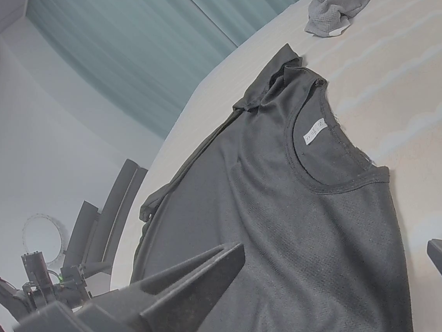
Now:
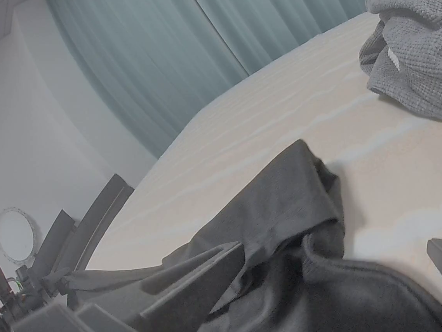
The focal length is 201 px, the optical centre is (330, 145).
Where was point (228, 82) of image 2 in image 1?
[219, 55]
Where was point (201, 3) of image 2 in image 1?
out of view
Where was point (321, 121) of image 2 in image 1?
hidden
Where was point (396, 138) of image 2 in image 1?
[314, 46]
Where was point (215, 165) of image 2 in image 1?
[236, 90]
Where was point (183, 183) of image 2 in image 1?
[216, 108]
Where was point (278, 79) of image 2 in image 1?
[265, 41]
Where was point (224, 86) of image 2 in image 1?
[217, 60]
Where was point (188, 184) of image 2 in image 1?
[220, 106]
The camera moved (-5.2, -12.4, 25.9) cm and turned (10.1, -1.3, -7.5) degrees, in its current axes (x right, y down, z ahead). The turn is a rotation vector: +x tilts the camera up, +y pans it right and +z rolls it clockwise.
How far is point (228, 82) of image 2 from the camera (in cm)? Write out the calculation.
Same point in image 1: (219, 55)
Lens distortion: too large to triangulate
Estimated depth ≈ 137.5 cm
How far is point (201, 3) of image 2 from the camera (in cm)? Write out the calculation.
Same point in image 1: out of view, so can't triangulate
Estimated depth ≈ 100.6 cm
